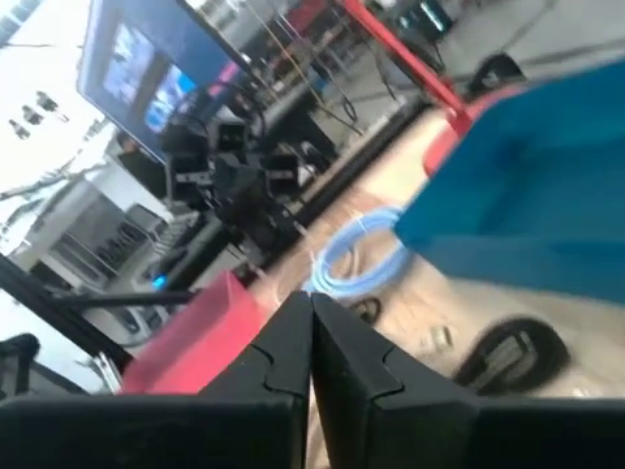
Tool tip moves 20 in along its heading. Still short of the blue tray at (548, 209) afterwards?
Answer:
No.
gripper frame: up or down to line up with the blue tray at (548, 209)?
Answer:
Down.
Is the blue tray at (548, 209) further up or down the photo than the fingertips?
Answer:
Up.
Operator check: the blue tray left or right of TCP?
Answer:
Right.
